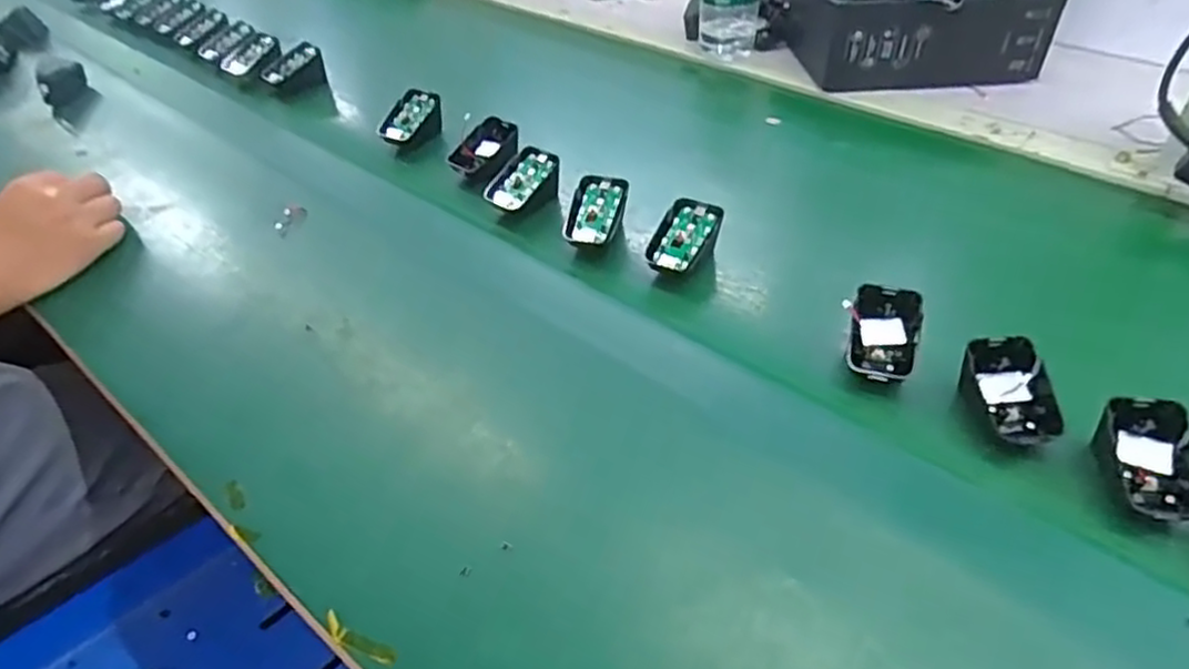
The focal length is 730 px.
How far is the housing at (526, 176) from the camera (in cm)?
66.1
